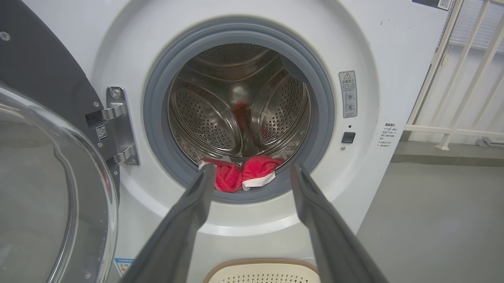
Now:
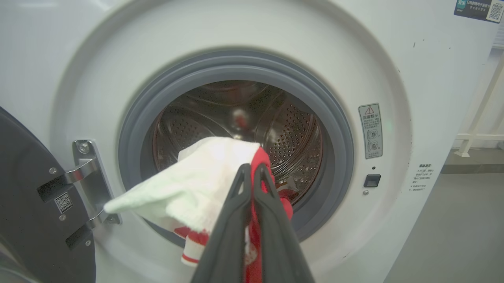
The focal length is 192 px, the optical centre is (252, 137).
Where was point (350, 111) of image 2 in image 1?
[331, 75]
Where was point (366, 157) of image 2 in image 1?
[344, 116]
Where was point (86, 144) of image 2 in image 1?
[118, 90]
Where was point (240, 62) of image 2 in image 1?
[248, 29]
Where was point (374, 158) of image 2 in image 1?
[350, 117]
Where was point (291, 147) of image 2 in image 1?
[284, 125]
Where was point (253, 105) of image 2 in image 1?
[252, 83]
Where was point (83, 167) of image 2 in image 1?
[115, 108]
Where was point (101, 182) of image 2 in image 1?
[128, 124]
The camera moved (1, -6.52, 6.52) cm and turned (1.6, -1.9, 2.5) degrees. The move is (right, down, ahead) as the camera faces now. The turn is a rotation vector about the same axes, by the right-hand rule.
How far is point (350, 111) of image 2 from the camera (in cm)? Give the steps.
In image 1: (331, 75)
Lens distortion: small
With the camera's turn undone = (331, 75) rotated by (-1.6, 1.9, -2.5) degrees = (335, 77)
Disparity in y = 77 - 111 = -34 px
Pixels from centre = 77 - 137 = -60 px
Depth = (focal length * move down - pixels from centre * move ahead) / disparity = (192 * (-6.52) - (-60) * 6.52) / (-34) = (-1251.84 - (-391.2)) / (-34) = -860.64 / (-34) = 25.3 cm
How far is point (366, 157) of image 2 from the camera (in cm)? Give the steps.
In image 1: (344, 116)
Lens distortion: small
With the camera's turn undone = (344, 116) rotated by (-1.6, 1.9, -2.5) degrees = (351, 117)
Disparity in y = 117 - 157 = -40 px
Pixels from centre = 117 - 137 = -20 px
Depth = (focal length * move down - pixels from centre * move ahead) / disparity = (192 * (-6.52) - (-20) * 6.52) / (-40) = (-1251.84 - (-130.4)) / (-40) = -1121.44 / (-40) = 28.0 cm
